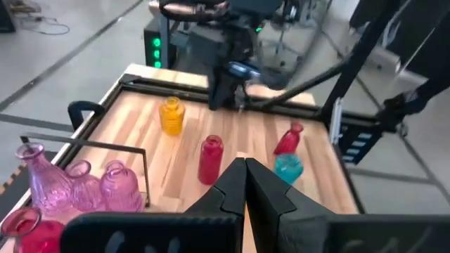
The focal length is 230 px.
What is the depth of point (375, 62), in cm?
376.8
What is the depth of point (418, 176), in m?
1.997
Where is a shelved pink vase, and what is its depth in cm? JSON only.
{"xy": [119, 188], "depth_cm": 37.0}
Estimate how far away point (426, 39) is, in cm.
319.5
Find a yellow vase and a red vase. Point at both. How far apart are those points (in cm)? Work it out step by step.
Yellow vase: pixel (172, 109), depth ≈ 62.6 cm
Red vase: pixel (211, 153), depth ≈ 49.5 cm
Offset across the image ≈ 15.8 cm
Depth offset = 62.6 - 49.5 = 13.1 cm
Total distance = sqrt(offset across the image^2 + depth offset^2) = sqrt(15.8^2 + 13.1^2) = 20.5 cm
